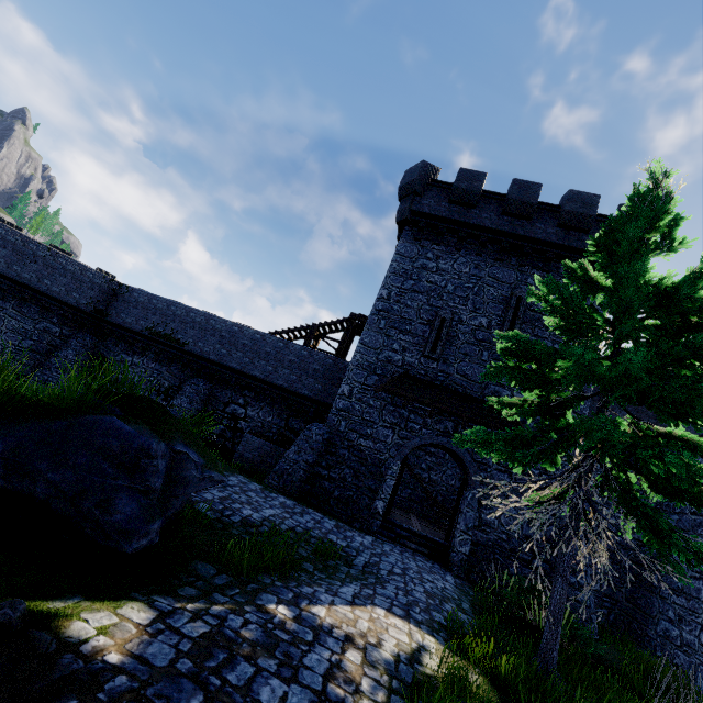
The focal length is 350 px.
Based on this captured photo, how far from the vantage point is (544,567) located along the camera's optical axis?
12383 millimetres

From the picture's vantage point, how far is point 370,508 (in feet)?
44.7

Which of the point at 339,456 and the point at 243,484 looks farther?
the point at 339,456

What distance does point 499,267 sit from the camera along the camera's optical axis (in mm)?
16391

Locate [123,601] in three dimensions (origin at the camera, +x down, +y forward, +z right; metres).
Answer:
(2.59, 3.64, -2.36)

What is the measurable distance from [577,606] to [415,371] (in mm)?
9587

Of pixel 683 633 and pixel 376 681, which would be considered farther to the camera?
pixel 683 633

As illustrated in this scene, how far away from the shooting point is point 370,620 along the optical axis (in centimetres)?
562

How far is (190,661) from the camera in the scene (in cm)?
316

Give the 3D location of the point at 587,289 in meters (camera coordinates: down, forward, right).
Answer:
(-1.42, 8.03, 5.38)

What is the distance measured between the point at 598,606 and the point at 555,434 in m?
13.1

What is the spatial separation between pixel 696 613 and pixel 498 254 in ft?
48.6

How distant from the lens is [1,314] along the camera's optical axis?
1986cm

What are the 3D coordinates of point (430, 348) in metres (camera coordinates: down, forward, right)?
(-0.12, 15.44, 3.45)

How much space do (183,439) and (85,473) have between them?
5.35ft

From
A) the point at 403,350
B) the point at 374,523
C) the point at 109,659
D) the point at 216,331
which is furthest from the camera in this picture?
the point at 216,331

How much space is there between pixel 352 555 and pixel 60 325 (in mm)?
22402

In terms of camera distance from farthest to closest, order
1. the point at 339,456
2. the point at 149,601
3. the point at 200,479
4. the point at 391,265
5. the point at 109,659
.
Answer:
the point at 391,265 → the point at 339,456 → the point at 200,479 → the point at 149,601 → the point at 109,659

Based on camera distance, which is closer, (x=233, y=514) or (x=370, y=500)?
(x=233, y=514)

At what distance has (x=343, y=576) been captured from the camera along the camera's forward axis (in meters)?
7.73

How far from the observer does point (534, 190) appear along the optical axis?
1631 cm

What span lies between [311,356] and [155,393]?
9.48 meters

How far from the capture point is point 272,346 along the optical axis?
1992 cm
